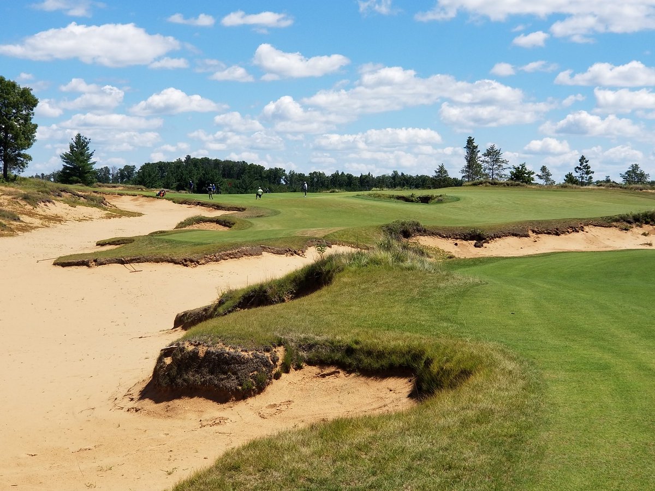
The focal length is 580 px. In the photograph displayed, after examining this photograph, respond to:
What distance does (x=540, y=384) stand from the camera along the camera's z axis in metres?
6.79

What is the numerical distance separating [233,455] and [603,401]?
3979 millimetres

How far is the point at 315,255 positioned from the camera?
878 inches

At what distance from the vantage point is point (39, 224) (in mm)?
35562

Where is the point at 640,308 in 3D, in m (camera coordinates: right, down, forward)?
(5.39, 1.09, 10.03)

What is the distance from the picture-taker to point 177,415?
8.82 metres

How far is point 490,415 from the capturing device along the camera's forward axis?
6.13 meters

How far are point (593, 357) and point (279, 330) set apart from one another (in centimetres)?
484

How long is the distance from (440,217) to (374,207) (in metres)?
6.03

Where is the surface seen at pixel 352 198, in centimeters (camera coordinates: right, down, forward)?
(203, -377, 4650)

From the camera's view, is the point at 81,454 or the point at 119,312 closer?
the point at 81,454

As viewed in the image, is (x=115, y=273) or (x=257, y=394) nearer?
(x=257, y=394)

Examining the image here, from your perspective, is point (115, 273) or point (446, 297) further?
point (115, 273)

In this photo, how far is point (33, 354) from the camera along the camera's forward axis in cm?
1370

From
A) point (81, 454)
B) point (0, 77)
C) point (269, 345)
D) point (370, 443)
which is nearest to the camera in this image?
point (370, 443)

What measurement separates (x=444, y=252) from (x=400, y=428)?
61.3 ft

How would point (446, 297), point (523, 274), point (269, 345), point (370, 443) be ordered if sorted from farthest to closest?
point (523, 274) → point (446, 297) → point (269, 345) → point (370, 443)

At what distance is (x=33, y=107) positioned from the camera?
6197 cm

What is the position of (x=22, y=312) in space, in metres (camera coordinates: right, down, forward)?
(-8.94, 1.98, 17.09)

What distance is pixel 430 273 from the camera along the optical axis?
1318 centimetres

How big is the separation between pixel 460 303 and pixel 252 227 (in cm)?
1884

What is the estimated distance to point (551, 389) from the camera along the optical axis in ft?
21.7

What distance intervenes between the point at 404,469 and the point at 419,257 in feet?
37.2
